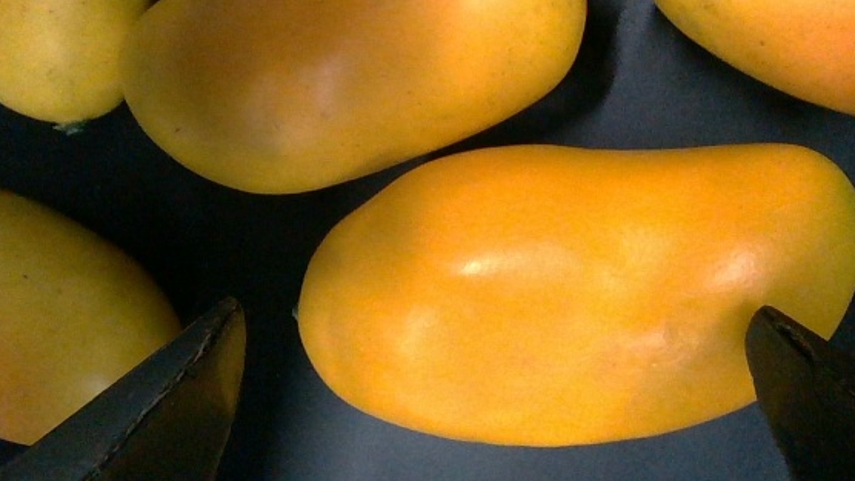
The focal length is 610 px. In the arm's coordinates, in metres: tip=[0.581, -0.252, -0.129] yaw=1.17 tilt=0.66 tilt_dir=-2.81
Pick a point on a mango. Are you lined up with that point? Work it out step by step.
Mango: at (583, 289)
Spot straight below the gripper: (509, 315)
Gap right in the picture ≈ 0.012 m
Gap up in the picture ≈ 0.006 m
Picture right, in the arm's axes = (cos(yaw), sin(yaw)) = (cos(1.17), sin(1.17)) = (0.390, 0.921)
Picture up, in the arm's axes = (-sin(yaw), cos(yaw)) = (-0.921, 0.390)
Move = gap right * picture right + gap up * picture up = 0.012 * (0.390, 0.921) + 0.006 * (-0.921, 0.390) = (-0.001, 0.013) m
Goal = tip + move = (0.581, -0.252) + (-0.001, 0.013) = (0.580, -0.239) m
Length of the move = sqrt((-0.001)^2 + 0.013^2) = 0.013 m
Lined up (within 0.02 m)? 0.013 < 0.02, so yes
